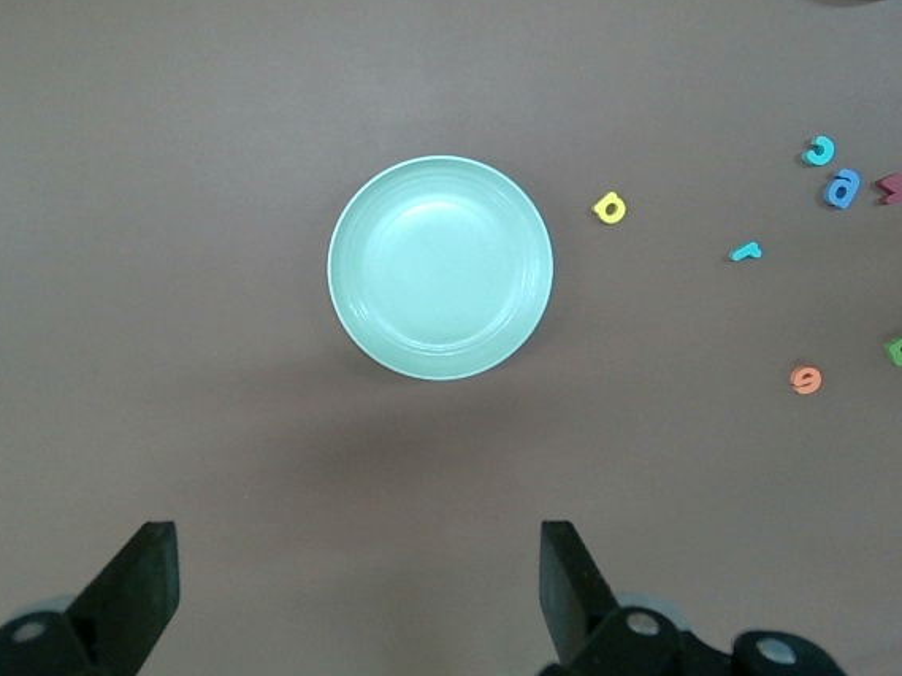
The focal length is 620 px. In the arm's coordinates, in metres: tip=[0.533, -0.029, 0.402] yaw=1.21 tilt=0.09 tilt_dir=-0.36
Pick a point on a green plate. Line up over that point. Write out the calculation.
Green plate: at (443, 254)
Spot straight below the gripper: (388, 293)
Gap right in the picture ≈ 0.051 m
Gap up in the picture ≈ 0.033 m
Picture right, in the arm's axes = (cos(yaw), sin(yaw)) = (cos(1.21), sin(1.21)) = (0.353, 0.936)
Picture up, in the arm's axes = (-sin(yaw), cos(yaw)) = (-0.936, 0.353)
Move = gap right × picture right + gap up × picture up = 0.051 × (0.353, 0.936) + 0.033 × (-0.936, 0.353) = (-0.013, 0.059) m
Target = tip + move = (0.533, -0.029) + (-0.013, 0.059) = (0.520, 0.030) m
Distance to move = √((-0.013)² + 0.059²) = 0.060 m
Lined up already (within 0.02 m)? 0.060 ≥ 0.02, so no
